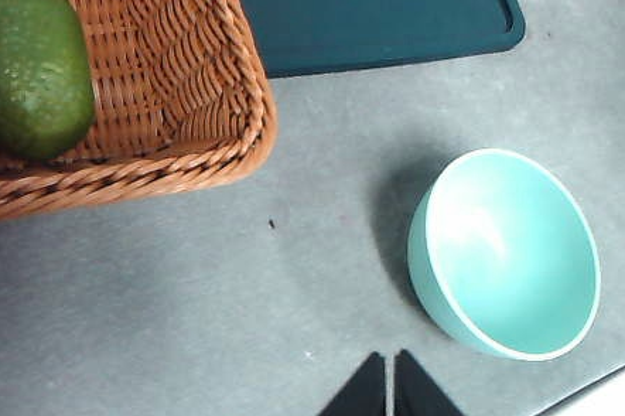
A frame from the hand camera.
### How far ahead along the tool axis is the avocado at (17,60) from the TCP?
14.6 centimeters

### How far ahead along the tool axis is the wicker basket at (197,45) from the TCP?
21.9 centimeters

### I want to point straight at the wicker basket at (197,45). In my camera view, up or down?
Up

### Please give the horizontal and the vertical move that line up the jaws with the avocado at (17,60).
Left by 14.3 centimeters, up by 4.0 centimeters

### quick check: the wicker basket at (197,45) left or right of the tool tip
Left

